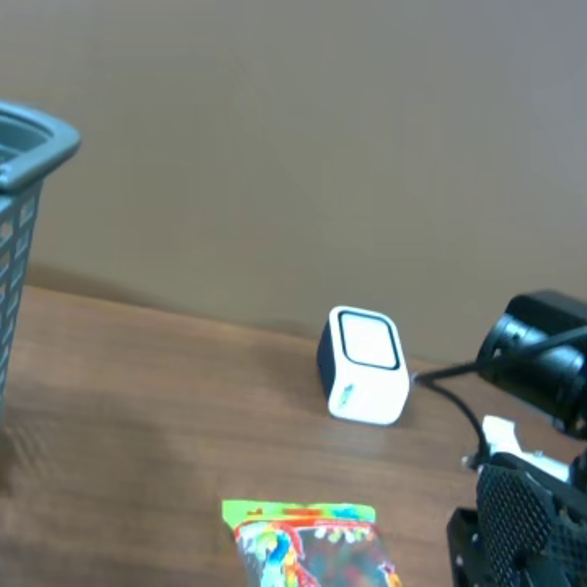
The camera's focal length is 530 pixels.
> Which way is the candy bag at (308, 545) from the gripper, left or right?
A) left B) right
B
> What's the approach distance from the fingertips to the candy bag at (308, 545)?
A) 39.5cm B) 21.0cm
B
